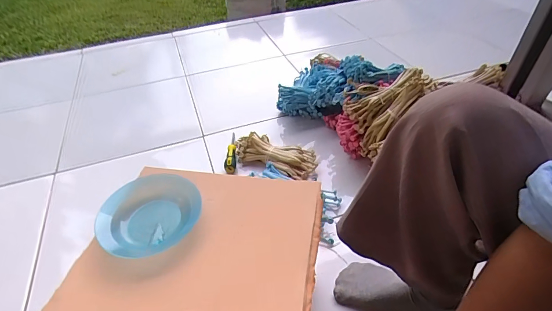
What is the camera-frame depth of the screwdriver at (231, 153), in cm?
88.5
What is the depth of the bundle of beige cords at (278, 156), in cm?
85.8
